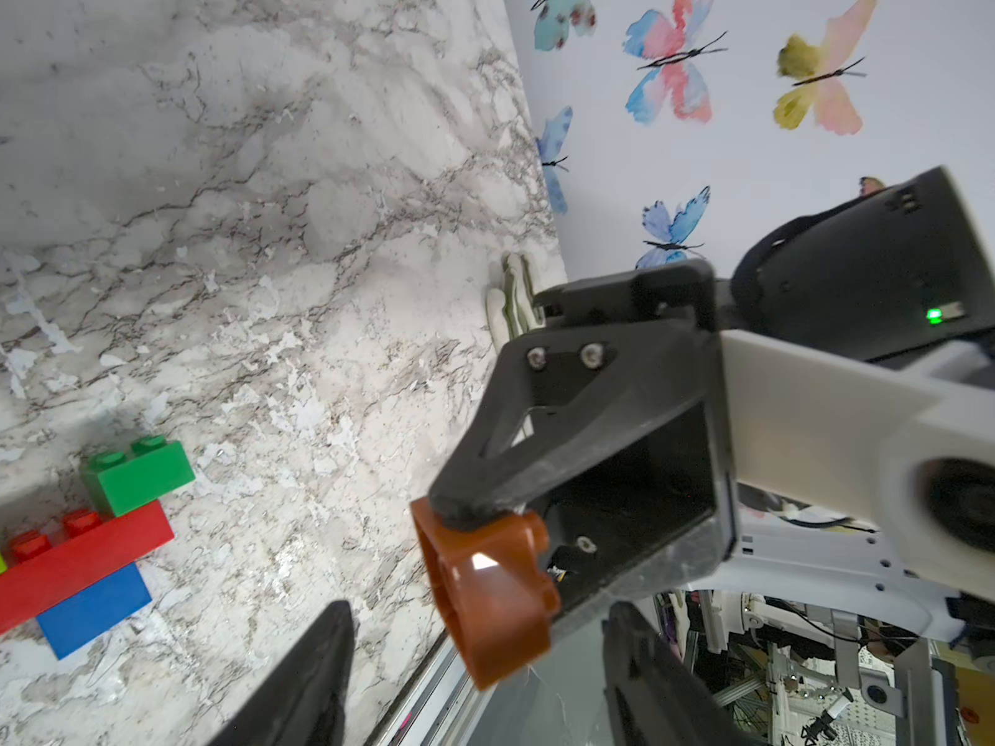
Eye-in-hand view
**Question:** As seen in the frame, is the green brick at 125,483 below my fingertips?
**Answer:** no

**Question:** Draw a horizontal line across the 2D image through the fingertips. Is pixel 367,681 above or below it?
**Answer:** below

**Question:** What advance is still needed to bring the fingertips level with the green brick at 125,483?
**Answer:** 8.0 cm

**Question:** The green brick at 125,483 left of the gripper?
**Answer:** yes

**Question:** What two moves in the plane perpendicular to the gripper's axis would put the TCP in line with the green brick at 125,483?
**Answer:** 15.1 cm left, 3.0 cm down

